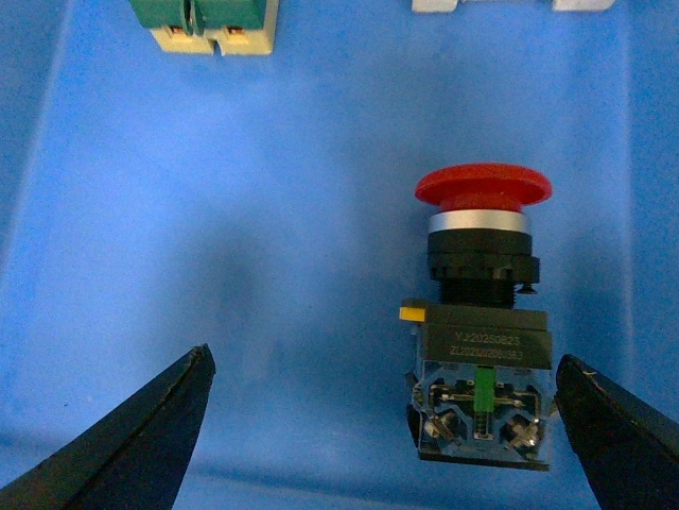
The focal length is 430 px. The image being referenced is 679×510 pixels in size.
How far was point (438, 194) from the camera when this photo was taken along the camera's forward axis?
0.122 m

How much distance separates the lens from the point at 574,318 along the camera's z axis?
0.139m

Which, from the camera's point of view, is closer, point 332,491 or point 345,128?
point 332,491

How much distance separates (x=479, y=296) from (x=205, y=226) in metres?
0.101

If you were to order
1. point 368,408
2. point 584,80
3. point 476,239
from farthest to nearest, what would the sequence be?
1. point 584,80
2. point 368,408
3. point 476,239

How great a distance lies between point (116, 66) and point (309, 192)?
9.7cm

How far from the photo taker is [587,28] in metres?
0.162

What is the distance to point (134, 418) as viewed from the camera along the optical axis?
7.4 cm

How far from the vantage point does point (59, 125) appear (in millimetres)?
168

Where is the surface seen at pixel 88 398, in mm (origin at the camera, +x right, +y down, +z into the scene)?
(-88, 48, 148)

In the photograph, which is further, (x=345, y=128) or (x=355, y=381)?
(x=345, y=128)

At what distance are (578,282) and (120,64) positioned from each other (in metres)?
0.194

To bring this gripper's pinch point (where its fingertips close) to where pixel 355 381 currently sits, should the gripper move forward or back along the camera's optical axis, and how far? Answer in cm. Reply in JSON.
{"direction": "forward", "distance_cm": 3.9}

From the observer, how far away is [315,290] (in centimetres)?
14.9

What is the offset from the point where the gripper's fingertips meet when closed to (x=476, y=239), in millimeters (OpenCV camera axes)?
(28, -27, 12)

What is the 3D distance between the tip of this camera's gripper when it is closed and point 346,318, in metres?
0.044

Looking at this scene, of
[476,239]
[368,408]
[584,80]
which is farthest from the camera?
[584,80]

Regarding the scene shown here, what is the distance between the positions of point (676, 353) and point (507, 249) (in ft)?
0.205

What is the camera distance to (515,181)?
11.0cm

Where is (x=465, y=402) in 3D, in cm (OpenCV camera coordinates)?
(3.2, 3.5, 10.6)

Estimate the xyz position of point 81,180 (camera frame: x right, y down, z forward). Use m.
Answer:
(-0.100, -0.031, 0.163)

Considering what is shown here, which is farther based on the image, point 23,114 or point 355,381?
point 23,114

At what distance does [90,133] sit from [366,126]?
0.358ft

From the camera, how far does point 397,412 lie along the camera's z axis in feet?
0.450

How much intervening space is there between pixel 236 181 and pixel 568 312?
12.6 cm

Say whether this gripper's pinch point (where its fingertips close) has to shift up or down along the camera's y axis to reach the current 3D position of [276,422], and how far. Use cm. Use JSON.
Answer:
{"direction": "down", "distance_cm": 3.2}

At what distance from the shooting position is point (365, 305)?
0.478 feet
